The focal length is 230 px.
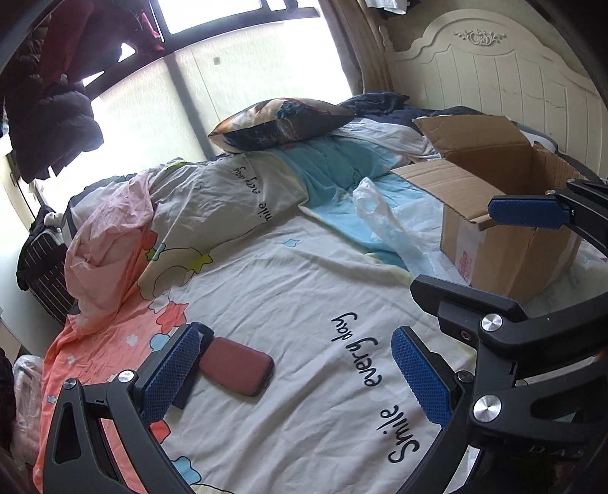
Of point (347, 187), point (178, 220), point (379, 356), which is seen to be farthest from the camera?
point (347, 187)

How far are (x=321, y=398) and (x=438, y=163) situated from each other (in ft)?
0.962

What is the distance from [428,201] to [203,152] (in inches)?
48.02

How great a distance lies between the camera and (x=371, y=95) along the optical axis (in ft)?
2.270

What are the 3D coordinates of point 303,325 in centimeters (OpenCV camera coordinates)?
(1.1, 8.7, 30.8)

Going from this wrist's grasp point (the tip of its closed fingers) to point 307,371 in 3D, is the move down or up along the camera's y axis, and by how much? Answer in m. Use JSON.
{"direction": "down", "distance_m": 0.094}

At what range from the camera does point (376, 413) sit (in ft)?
0.637

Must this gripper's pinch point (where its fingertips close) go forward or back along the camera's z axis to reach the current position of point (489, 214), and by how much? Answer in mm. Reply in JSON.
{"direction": "back", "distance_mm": 20}

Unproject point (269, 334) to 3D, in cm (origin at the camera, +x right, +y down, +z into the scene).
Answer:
(-3.6, 10.2, 31.3)

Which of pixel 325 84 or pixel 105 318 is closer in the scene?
pixel 105 318

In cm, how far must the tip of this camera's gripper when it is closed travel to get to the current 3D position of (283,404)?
15.7

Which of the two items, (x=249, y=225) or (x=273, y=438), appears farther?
(x=249, y=225)

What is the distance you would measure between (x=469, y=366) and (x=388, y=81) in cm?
170.8

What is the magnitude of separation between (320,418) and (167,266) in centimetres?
45.3

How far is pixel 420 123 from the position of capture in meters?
0.260

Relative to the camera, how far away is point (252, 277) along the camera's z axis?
1.353ft

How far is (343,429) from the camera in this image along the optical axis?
0.190 m

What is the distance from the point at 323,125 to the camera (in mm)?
565

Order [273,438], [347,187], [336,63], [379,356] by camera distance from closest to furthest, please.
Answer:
[273,438] < [379,356] < [347,187] < [336,63]

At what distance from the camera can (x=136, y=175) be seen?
0.513 meters

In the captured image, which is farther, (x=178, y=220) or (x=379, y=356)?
(x=178, y=220)

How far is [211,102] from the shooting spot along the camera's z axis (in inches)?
40.47

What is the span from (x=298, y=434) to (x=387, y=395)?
4.05 inches

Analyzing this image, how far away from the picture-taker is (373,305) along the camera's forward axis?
11.73 inches

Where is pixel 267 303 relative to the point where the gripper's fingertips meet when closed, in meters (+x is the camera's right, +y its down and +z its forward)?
(-0.042, 0.032, 0.225)

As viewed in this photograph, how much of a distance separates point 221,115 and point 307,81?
21.68 inches

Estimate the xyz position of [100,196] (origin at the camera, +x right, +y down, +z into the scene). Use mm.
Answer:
(-556, -184, 477)
